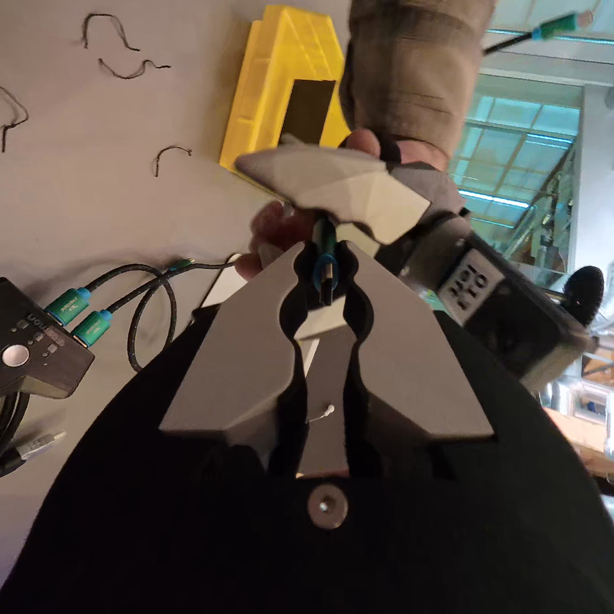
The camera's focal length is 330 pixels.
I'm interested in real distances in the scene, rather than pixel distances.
Length of the straight line joining pixel [184, 412] and pixel [496, 320]? Tell me briefly.
6.3 inches
depth of pixel [331, 84]
Tell me briefly.
Roughly 19.5 inches.
Please tell me whether pixel [180, 315] or pixel [580, 212] is farther from the camera. Answer in a sentence.
Pixel [580, 212] is further.
Of pixel [496, 320] and pixel [55, 253], is the latter farther from the camera?
yes
Please tell me whether pixel [407, 30] or pixel [184, 412] is farther from the camera. Answer in a sentence.
Pixel [407, 30] is farther.
Please compute the straight-line distance between pixel [407, 30] and pixel [580, 212]. Tell me briefly.
Just about 162.9 inches.
